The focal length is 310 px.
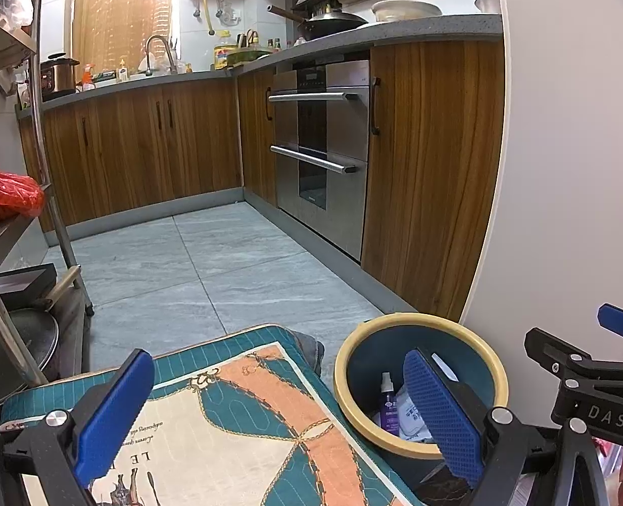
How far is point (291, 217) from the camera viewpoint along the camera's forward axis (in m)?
1.319

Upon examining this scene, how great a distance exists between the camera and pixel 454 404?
7.7cm

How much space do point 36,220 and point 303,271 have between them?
1.430 meters

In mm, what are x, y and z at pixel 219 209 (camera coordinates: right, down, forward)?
(-525, -254, 1715)

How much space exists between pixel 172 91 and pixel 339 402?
161.0 centimetres

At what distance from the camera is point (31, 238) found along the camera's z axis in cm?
104.8

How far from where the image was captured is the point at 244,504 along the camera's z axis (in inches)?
9.60

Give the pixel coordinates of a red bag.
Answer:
(2, 190)

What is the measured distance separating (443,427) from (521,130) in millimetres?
429

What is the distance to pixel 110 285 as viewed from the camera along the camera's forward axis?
1002 millimetres

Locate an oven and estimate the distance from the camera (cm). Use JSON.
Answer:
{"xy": [320, 148], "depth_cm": 99.4}

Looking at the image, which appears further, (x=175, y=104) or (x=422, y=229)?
(x=175, y=104)

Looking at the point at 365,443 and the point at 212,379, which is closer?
the point at 365,443

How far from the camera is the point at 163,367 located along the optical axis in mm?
406

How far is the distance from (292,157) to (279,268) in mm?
411

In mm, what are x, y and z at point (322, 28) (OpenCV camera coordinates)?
(72, -929, 1040)

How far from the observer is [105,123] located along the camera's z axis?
1.221 meters

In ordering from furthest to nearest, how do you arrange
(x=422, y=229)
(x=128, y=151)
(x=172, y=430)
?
1. (x=128, y=151)
2. (x=422, y=229)
3. (x=172, y=430)

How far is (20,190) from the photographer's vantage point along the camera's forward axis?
383 millimetres

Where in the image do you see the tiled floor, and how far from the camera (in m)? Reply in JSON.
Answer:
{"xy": [204, 263], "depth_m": 1.166}
